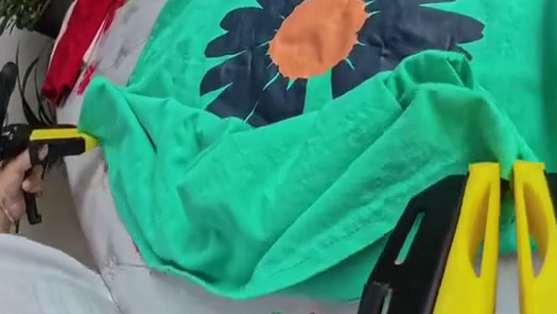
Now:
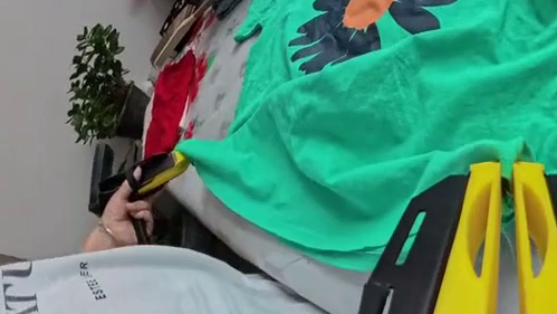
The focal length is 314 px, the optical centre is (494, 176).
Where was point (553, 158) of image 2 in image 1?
out of view
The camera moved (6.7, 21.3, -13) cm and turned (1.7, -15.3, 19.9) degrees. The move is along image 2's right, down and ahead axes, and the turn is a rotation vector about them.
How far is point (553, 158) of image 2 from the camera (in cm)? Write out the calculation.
In image 1: out of view, so can't triangulate
Estimated depth ≈ 31.1 cm
